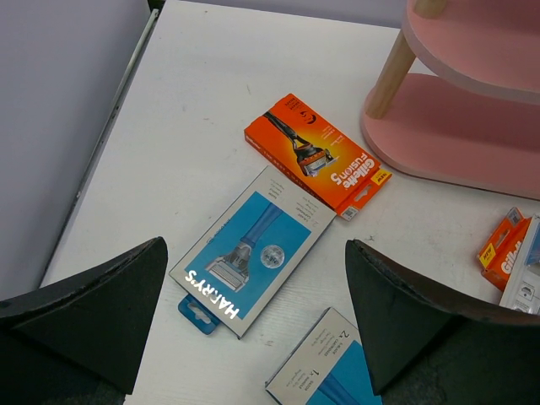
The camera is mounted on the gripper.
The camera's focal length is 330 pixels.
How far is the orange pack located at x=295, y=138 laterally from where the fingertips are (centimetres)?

4.0 right

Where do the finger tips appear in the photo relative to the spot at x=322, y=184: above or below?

Below.

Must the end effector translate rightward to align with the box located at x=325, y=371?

Yes.

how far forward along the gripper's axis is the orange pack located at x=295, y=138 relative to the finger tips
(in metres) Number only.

0.292

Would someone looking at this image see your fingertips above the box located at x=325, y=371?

Yes.

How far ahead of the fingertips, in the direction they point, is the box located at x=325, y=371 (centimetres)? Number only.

0.5

